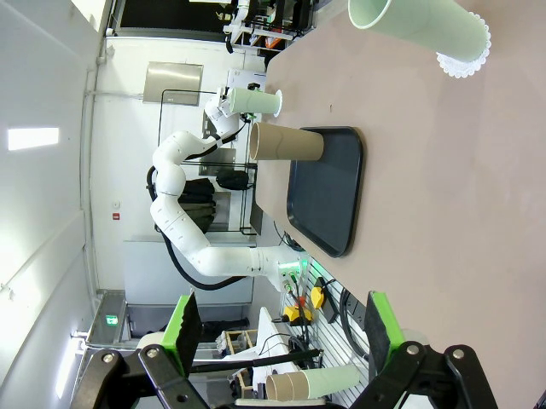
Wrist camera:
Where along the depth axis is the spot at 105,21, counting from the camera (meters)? 3.27 m
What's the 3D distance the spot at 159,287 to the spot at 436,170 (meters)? 4.48 m
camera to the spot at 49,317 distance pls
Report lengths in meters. 2.52 m
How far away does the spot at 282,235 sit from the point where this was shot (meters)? 1.30 m
